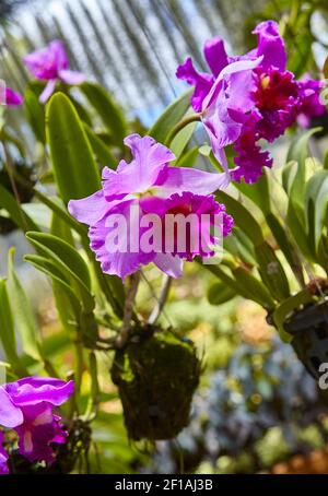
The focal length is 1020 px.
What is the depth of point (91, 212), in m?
0.795
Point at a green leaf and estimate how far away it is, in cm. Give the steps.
Location: (23, 313)
Endpoints: (10, 249), (36, 359)
Size in the image = sqrt((36 - 10)^2 + (359 - 249)^2) = 113 px
Real size ≈ 11.7 cm
Distance = focal length * real size / size in the image = 1020 * 11.7 / 113 = 105.6 cm
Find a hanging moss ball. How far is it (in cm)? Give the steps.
Location: (155, 384)
Endpoints: (153, 439), (157, 332)
Size in the image = sqrt((157 - 153)^2 + (439 - 332)^2) = 107 px
Real size ≈ 10.6 cm
Distance = focal length * real size / size in the image = 1020 * 10.6 / 107 = 101.0 cm
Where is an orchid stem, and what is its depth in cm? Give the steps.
Location: (128, 310)
Endpoints: (120, 347), (136, 272)
Size in the image = sqrt((136 - 120)^2 + (347 - 272)^2) = 77 px
Real size ≈ 7.6 cm
Distance = focal length * real size / size in the image = 1020 * 7.6 / 77 = 100.7 cm
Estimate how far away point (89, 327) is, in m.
1.011
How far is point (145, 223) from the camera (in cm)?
79.7
